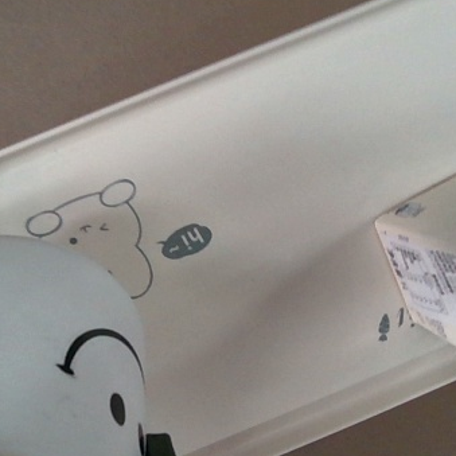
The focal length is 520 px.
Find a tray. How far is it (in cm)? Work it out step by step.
Pixel: (228, 191)
Opposite edges: (218, 63), (363, 418)
Apparent size = √((363 − 218)² + (418 − 63)²) = 383 px
True size ≈ 22.2 cm
Depth = focal length × true size ÷ apparent size = 520 × 22.2 ÷ 383 = 30.1 cm
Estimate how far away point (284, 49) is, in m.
0.26
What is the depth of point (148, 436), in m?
0.16
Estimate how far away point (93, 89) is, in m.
0.26
